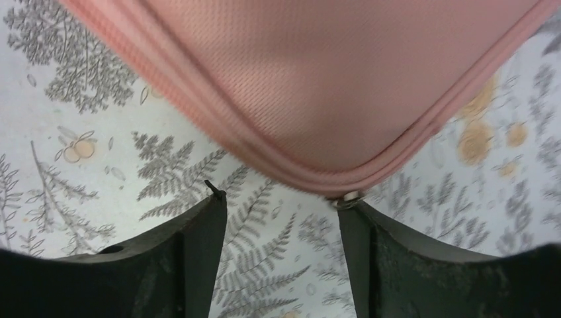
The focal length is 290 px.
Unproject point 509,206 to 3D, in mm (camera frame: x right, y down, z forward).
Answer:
(186, 36, 233)

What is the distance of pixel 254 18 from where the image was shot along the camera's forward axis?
0.226 ft

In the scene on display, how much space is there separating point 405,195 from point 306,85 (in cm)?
16.2

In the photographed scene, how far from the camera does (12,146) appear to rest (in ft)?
0.495

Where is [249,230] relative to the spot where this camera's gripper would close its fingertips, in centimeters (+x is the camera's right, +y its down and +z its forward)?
(-2.2, 2.7, 4.1)

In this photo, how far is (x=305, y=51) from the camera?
7.4cm

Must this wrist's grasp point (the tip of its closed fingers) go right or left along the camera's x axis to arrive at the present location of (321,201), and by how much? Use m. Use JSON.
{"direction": "right", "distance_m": 0.027}

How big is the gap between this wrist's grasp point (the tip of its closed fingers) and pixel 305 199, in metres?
0.047

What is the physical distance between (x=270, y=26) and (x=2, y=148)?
16.8 cm

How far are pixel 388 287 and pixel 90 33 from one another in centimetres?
17.7

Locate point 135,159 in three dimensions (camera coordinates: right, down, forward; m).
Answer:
(-0.086, -0.002, 0.165)

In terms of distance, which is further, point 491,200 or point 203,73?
point 491,200

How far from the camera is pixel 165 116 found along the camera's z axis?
0.163 metres

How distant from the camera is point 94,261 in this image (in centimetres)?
6.4

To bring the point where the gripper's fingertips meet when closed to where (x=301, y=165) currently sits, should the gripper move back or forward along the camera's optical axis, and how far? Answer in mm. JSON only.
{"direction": "back", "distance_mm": 63}

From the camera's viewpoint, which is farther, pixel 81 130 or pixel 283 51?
pixel 81 130

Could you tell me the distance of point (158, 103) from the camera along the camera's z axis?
161 mm

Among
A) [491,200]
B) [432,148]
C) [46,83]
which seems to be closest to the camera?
[46,83]

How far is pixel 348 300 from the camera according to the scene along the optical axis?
0.221 metres

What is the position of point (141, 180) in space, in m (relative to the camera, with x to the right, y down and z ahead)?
(-0.084, 0.011, 0.169)

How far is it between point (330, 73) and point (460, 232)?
214mm

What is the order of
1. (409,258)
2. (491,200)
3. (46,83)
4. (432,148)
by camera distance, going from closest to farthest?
1. (409,258)
2. (46,83)
3. (432,148)
4. (491,200)

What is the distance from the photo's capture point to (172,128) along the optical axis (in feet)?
0.543

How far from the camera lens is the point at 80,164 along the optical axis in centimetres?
16.0

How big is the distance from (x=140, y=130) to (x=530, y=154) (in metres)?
0.284

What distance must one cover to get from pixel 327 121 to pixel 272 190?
0.111 meters
